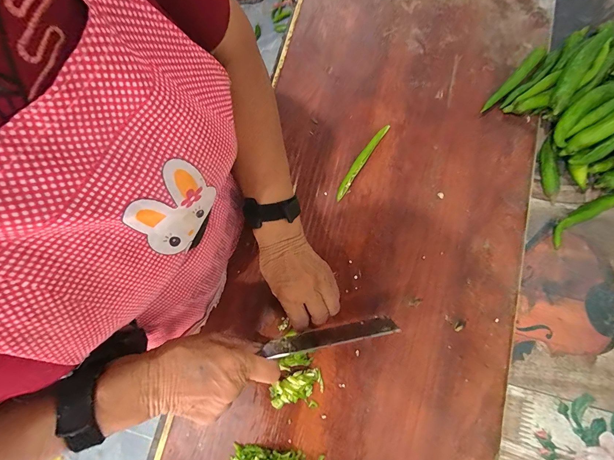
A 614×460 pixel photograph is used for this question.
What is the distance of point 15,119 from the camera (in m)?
0.13

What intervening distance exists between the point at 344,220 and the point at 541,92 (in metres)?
0.32

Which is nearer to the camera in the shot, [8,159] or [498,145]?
[8,159]

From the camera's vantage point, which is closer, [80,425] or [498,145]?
[80,425]

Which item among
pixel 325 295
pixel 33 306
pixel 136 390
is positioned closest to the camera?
pixel 33 306

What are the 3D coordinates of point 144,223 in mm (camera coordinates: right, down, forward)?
(-107, -4, 191)

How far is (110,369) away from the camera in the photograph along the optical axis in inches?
9.57

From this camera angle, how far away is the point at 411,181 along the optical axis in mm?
418

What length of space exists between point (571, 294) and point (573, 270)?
0.03 metres

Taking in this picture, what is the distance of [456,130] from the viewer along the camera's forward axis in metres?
0.43

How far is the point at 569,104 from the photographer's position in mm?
388

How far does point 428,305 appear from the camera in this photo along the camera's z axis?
1.242 feet

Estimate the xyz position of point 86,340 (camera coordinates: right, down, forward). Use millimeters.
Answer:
(-148, 75, 197)

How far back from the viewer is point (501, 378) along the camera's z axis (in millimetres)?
359

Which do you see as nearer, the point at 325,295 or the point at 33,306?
the point at 33,306

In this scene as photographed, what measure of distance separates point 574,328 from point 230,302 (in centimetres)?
45.6

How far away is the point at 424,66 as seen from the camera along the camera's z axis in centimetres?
45.5

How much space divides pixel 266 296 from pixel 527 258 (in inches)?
14.19

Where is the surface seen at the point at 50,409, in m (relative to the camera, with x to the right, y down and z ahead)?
(-0.193, 0.135, 0.218)

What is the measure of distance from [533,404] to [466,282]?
167 millimetres

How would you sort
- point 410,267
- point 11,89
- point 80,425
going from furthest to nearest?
point 410,267
point 80,425
point 11,89

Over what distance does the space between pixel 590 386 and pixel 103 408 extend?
53.6cm

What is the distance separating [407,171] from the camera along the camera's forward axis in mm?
422
